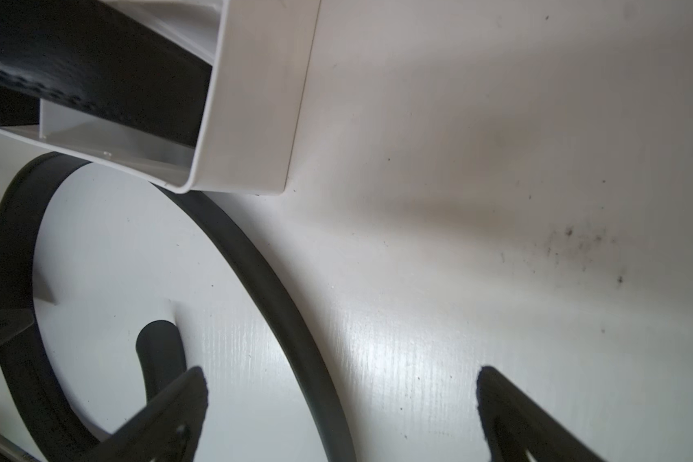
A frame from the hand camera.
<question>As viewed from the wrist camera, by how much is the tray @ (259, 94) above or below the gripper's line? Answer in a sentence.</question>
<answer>Jog 8.3 cm up.</answer>
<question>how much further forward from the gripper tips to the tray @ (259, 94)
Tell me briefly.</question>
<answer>10.0 cm from the fingertips.</answer>
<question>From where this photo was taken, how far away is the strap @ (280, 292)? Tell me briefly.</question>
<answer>Somewhere near 19.4 cm.</answer>
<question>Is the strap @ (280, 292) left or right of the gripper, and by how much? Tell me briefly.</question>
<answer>4.0 cm to the left, approximately.</answer>
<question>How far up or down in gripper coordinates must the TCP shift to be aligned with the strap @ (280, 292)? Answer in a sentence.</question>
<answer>It's 3.6 cm down in the gripper's frame.</answer>
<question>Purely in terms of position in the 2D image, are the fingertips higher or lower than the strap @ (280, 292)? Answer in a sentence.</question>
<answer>The fingertips are lower in the 2D image.</answer>
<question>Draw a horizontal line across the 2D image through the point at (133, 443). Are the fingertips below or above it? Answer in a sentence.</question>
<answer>The fingertips appear above the point at (133, 443) in the 2D image.</answer>
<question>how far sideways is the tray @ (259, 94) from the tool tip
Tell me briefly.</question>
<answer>From here, 4.2 cm to the left.</answer>
